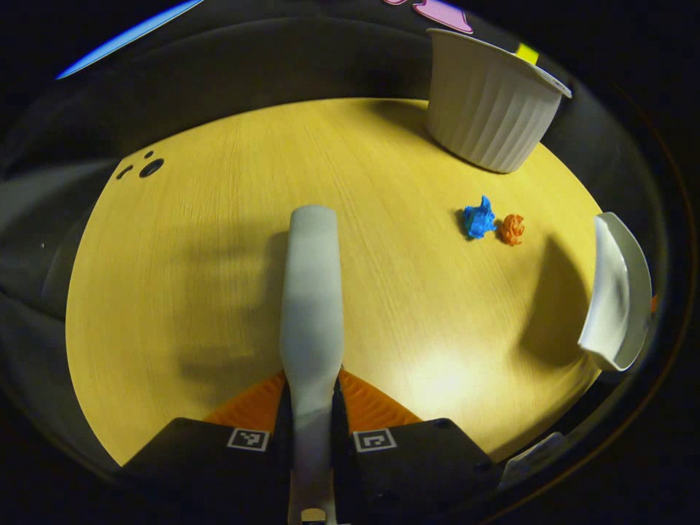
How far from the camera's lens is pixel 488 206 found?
0.605 ft

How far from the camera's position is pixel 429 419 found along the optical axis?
13.4 centimetres

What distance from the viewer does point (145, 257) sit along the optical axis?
0.582 feet

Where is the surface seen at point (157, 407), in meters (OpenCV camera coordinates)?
(-0.159, 0.148, 0.111)

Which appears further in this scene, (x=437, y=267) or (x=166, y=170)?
(x=166, y=170)

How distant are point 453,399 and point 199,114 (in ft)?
1.87

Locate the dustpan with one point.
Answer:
[617,292]

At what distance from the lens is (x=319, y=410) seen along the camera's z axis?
0.10 metres

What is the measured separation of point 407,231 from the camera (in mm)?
210

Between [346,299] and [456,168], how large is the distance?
0.792 ft

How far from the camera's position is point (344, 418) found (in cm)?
8.3

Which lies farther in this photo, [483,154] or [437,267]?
[483,154]

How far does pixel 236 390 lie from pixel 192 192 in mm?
249

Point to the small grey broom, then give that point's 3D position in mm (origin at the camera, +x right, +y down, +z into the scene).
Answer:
(310, 292), at (-21, 19, 127)

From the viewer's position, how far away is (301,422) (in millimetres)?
88

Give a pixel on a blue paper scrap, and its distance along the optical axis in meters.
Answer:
(478, 219), 0.195 meters

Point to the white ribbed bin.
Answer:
[484,109]

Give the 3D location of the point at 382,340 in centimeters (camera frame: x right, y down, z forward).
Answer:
(2.6, 6.5, 16.4)

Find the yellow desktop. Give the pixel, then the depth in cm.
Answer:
(192, 277), 17.4 cm

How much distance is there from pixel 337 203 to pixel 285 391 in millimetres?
186

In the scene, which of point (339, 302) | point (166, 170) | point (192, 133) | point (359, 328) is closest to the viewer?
point (339, 302)

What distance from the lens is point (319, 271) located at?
0.14 metres
